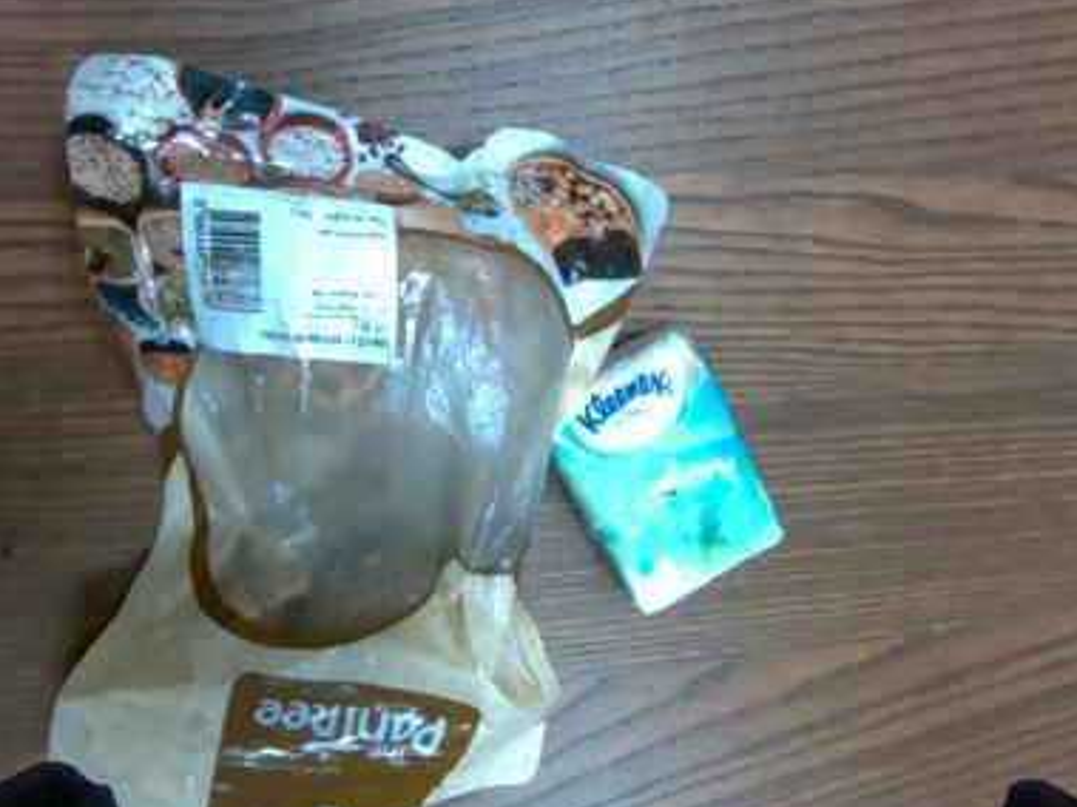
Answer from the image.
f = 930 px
Q: Would the left arm have the shorter reach to the snack bag at (365, 288), if arms stood at the photo's left and right edges?
A: yes
Q: Which way should the snack bag at (365, 288) slide to reach the farther side edge of the photo, left or right?
A: right
